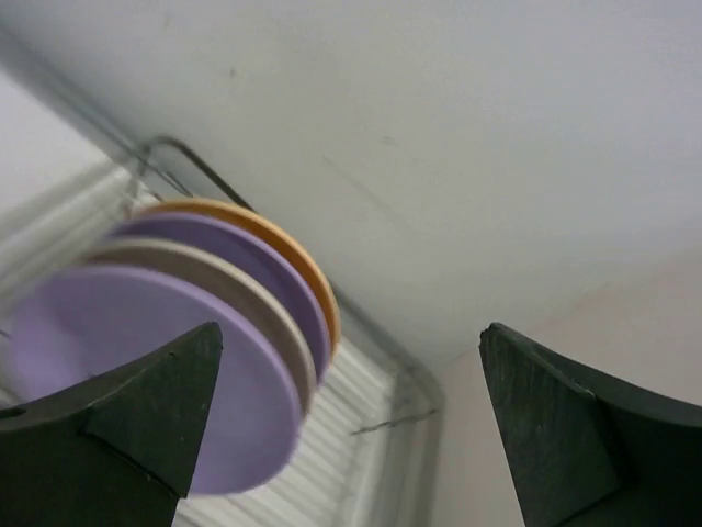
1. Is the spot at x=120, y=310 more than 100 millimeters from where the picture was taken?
Yep.
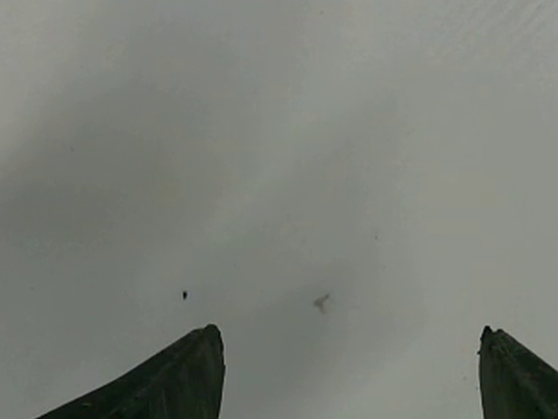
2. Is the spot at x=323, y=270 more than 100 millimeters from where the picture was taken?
Yep.
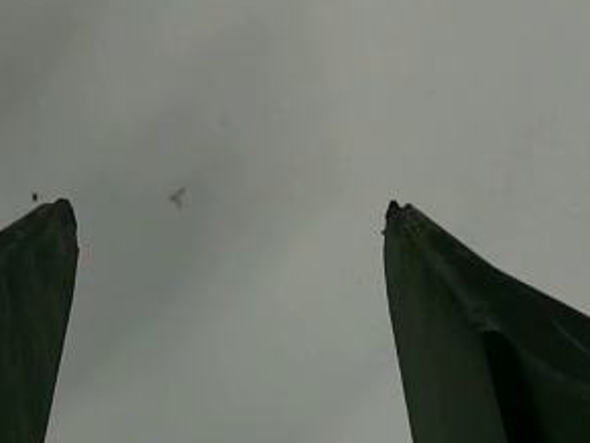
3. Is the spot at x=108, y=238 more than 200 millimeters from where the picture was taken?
Yep.
